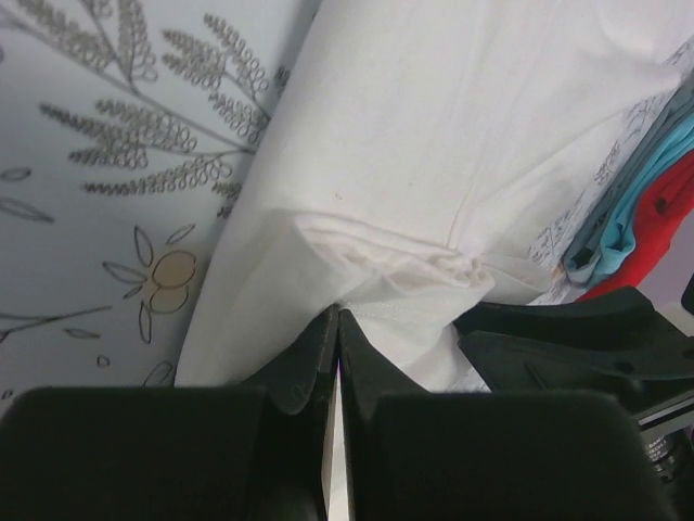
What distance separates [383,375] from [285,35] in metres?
0.071

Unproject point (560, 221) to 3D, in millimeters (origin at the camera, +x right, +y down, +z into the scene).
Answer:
(189, -36, 360)

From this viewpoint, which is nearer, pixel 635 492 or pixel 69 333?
pixel 635 492

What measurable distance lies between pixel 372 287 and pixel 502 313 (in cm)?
12.4

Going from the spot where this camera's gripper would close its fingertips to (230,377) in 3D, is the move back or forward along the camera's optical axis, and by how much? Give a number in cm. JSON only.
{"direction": "back", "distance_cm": 2.8}

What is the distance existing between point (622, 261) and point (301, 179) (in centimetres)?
46.2

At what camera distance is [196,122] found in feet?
0.268

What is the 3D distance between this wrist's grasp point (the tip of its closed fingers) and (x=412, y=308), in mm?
52

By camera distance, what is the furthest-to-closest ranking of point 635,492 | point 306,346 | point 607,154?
1. point 607,154
2. point 306,346
3. point 635,492

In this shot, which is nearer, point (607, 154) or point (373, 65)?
point (373, 65)

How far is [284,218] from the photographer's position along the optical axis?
0.109 meters

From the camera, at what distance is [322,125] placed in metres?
0.101

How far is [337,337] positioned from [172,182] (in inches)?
2.22

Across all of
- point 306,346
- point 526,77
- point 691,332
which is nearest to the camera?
point 306,346

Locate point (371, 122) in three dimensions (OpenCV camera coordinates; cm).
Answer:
(0.9, -3.8, 11.4)

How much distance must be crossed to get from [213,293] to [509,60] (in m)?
0.129

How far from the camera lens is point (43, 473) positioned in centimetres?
2.9

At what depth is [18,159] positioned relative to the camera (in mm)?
64

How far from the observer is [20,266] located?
73 mm

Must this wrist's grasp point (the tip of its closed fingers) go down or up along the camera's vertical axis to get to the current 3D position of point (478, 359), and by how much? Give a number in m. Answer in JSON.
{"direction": "down", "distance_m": 0.032}

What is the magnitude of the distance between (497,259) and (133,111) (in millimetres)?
225

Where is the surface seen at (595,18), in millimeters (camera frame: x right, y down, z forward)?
(115, -109, 187)

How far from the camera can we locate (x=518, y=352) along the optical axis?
21.7 centimetres

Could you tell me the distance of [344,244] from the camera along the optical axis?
13.2 cm

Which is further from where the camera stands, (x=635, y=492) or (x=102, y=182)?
(x=102, y=182)

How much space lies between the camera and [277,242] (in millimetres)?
111

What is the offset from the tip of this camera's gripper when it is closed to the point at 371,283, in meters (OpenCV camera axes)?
(0.013, -0.011, 0.002)
